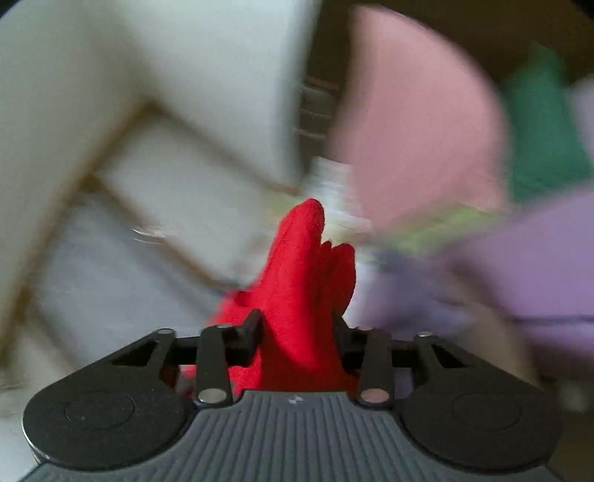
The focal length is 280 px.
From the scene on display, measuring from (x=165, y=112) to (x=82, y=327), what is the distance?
6.066 feet

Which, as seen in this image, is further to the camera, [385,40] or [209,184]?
[209,184]

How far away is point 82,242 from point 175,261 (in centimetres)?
82.4

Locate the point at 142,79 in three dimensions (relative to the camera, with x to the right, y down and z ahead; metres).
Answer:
(-1.120, -1.270, 1.527)

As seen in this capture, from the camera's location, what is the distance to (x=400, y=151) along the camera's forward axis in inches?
16.73

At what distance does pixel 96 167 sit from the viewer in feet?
5.657

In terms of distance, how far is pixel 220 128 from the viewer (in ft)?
5.458

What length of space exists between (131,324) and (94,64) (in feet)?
5.783

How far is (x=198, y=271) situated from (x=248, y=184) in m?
0.707

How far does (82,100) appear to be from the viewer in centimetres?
118.3

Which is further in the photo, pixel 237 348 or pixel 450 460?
pixel 237 348

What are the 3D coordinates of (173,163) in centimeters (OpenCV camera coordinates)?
(-91.1, -66.3, 187.7)

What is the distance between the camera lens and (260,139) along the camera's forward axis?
4.839 ft

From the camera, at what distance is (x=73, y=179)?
159.3cm

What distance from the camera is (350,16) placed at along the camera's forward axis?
412 millimetres

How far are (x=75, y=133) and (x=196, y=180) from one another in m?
1.003

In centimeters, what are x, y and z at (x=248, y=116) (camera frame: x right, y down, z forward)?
(-23.4, -69.3, 129.0)

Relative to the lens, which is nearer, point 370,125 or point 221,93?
point 370,125

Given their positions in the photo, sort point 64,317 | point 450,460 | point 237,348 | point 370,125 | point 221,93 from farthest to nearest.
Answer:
point 64,317
point 221,93
point 370,125
point 237,348
point 450,460

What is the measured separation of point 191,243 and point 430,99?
5.821 feet

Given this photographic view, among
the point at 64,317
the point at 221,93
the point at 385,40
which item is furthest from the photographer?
the point at 64,317

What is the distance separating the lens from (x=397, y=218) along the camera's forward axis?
0.450 meters

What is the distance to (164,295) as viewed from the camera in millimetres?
1688
